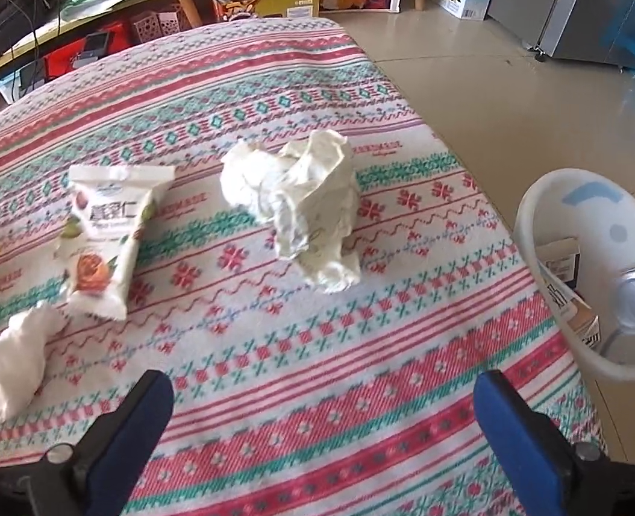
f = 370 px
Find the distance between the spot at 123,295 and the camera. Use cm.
It's about 16.7 centimetres away.
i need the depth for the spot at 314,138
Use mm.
Depth: 181 millimetres.
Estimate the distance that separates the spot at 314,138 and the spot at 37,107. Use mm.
Close to 308 millimetres.
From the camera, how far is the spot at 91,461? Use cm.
The depth is 6.2 centimetres.
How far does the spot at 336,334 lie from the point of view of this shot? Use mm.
Maybe 179 millimetres.
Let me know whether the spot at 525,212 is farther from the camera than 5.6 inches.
Yep
